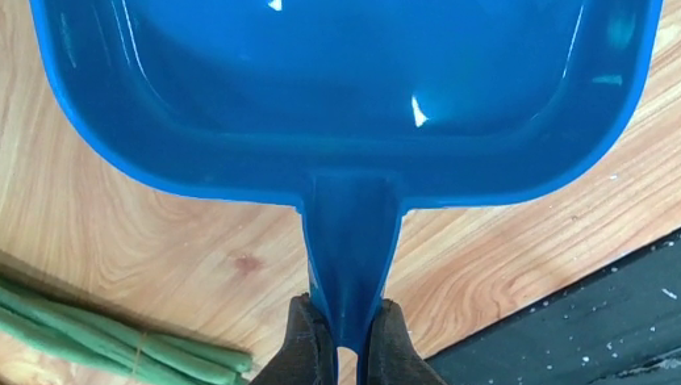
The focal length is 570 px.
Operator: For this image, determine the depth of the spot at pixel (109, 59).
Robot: about 13 centimeters
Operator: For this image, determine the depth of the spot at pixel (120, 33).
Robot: about 13 centimeters
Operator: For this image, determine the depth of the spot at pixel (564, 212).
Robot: about 23 centimeters
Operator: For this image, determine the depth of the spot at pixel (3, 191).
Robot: about 30 centimeters
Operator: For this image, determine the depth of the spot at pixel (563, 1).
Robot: about 12 centimeters
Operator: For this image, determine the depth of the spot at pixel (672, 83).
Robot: about 18 centimeters
